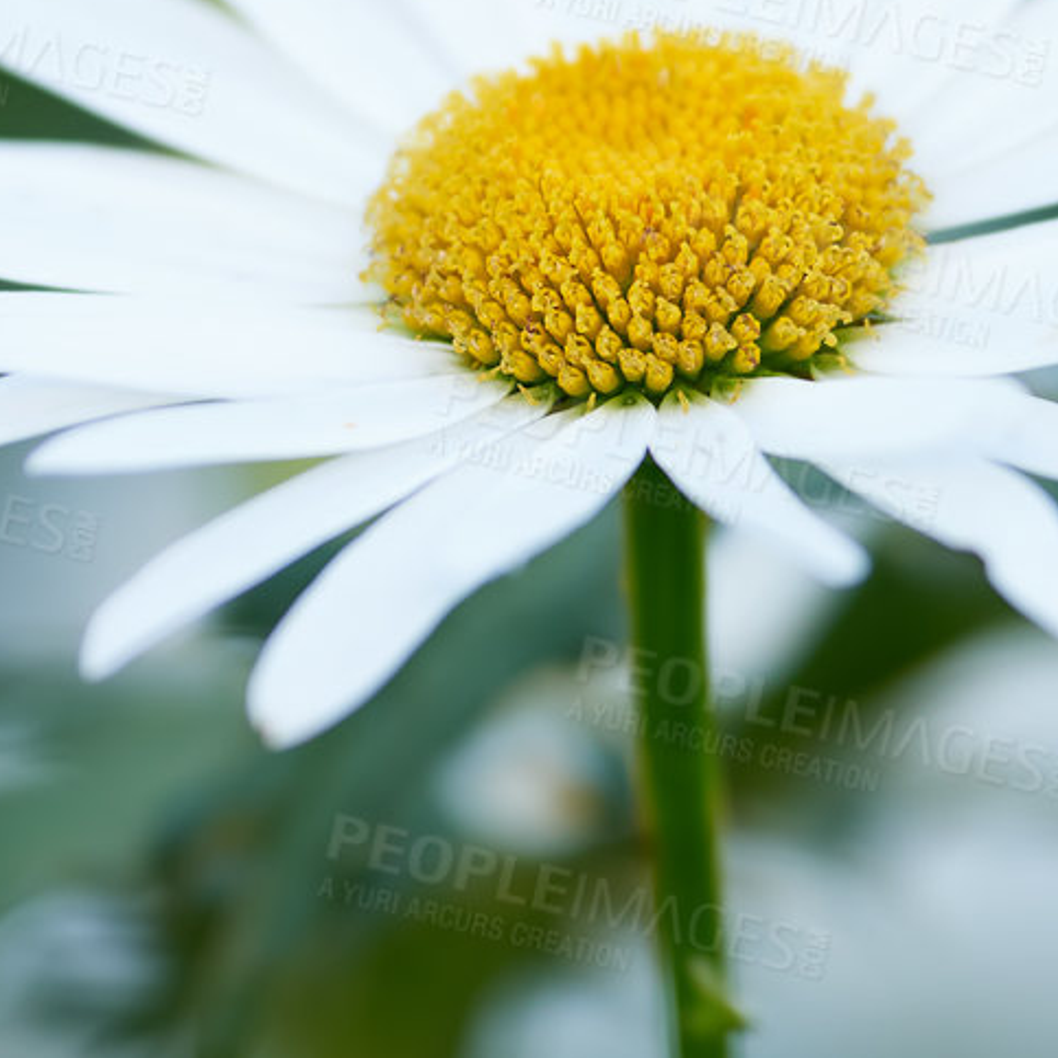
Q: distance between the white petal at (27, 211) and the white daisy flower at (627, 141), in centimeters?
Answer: 2.0 cm
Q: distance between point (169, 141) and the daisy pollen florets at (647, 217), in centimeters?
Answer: 1.9 cm
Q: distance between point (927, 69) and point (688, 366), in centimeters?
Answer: 1.7 cm
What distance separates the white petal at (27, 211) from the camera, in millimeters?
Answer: 153 mm
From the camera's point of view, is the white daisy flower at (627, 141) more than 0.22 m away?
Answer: no
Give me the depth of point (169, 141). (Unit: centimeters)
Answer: 16.2 cm
